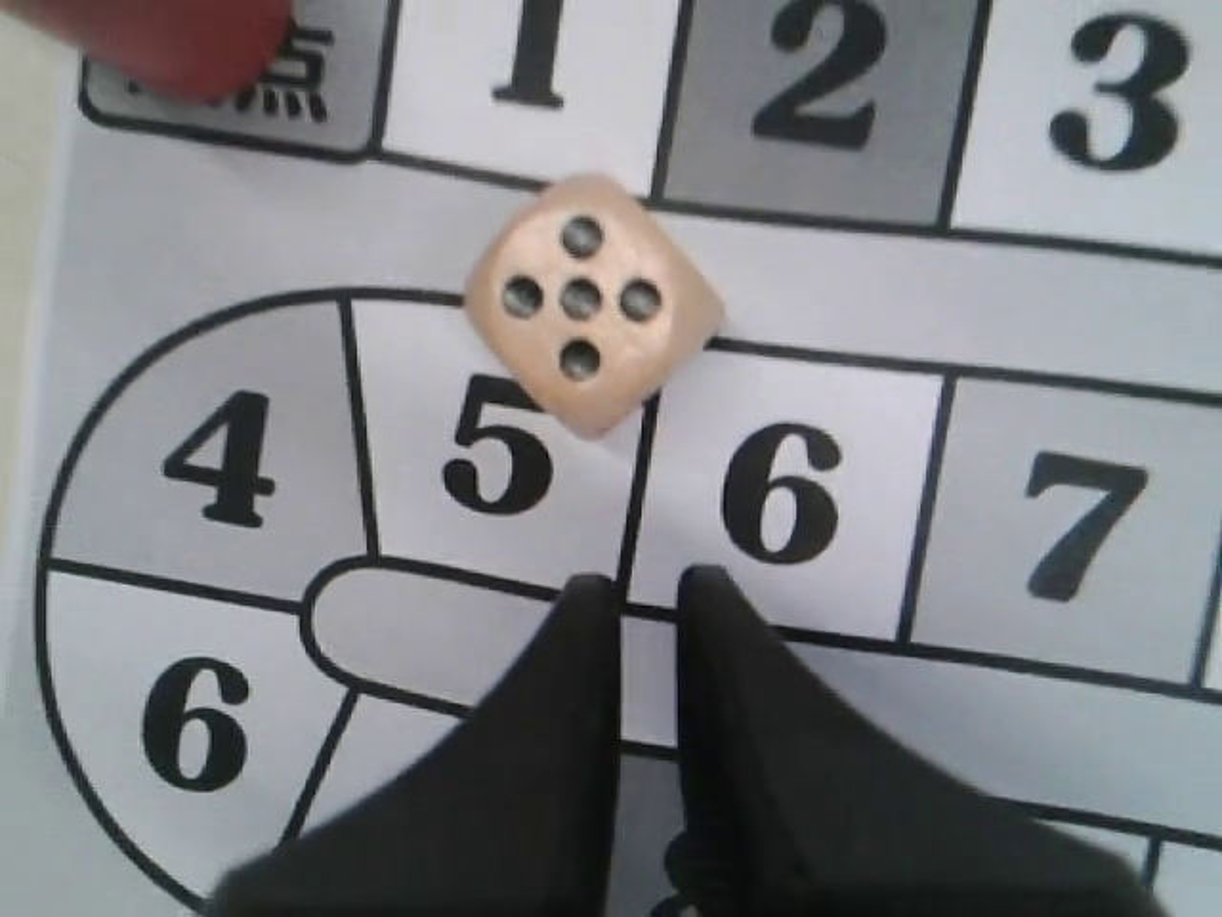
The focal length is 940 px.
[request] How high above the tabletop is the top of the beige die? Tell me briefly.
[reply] The top of the beige die is 3.0 cm above the tabletop.
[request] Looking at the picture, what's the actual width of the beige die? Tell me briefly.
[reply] The width of the beige die is 2.8 cm.
